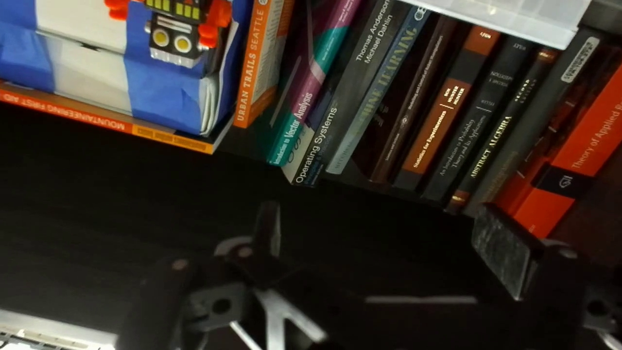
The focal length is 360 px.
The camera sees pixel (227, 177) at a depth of 21.3 inches.
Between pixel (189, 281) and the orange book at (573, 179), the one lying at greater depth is the orange book at (573, 179).
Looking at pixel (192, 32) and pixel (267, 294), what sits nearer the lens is pixel (267, 294).
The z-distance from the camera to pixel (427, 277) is 19.3 inches.
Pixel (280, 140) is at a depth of 15.8 inches.
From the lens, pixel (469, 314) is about 3.5 inches away.
